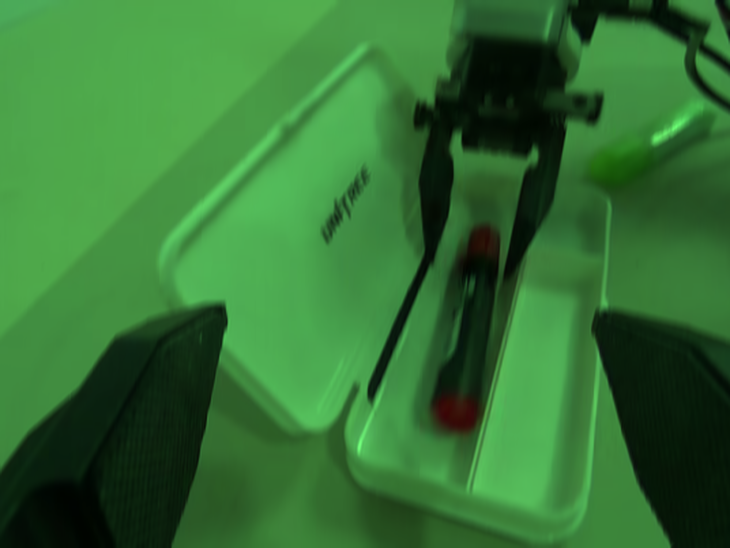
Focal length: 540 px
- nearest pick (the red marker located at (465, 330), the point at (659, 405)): point at (659, 405)
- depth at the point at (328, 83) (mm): 244
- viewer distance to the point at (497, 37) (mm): 220
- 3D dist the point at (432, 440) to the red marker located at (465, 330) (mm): 50
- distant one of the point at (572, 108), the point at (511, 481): point at (572, 108)
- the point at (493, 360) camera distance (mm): 233
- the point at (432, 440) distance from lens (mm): 205
